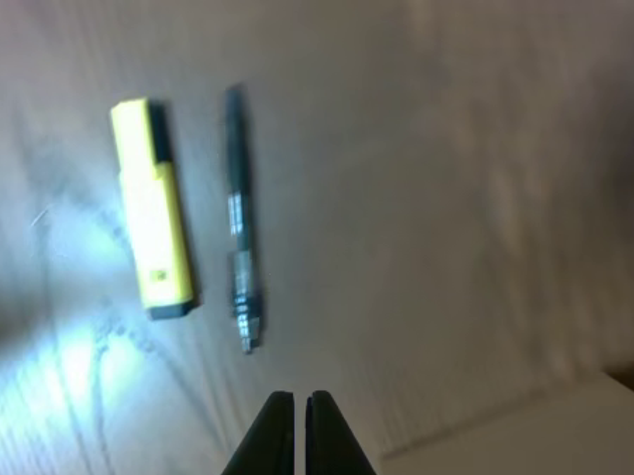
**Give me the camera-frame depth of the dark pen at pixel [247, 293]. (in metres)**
About 0.253 metres

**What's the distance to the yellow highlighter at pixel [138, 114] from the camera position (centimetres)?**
About 23.3 centimetres

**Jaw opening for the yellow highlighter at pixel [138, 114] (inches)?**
About 1.1 inches

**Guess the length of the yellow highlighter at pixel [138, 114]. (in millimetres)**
About 115 millimetres

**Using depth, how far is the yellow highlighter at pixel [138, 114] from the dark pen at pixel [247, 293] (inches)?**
About 4.3 inches

